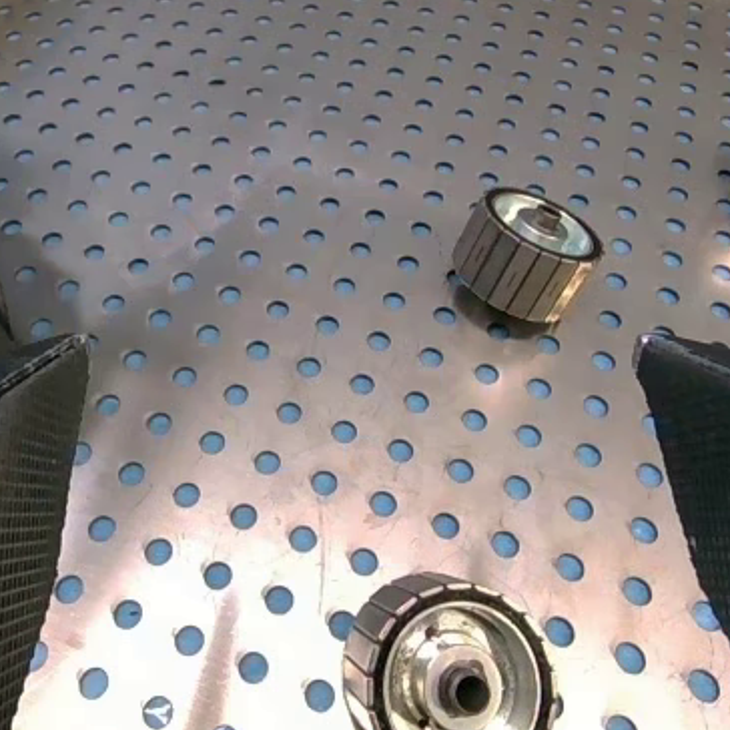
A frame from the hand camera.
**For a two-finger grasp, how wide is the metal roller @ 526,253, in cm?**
Around 3.6 cm across.

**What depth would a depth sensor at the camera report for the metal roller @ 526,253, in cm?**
I'd estimate 21.3 cm.

